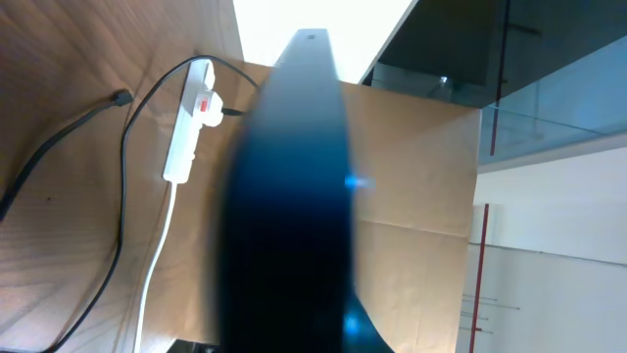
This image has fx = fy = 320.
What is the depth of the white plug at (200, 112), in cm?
53.1
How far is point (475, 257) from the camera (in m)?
3.10
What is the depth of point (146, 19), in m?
0.35
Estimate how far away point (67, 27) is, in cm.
23.6
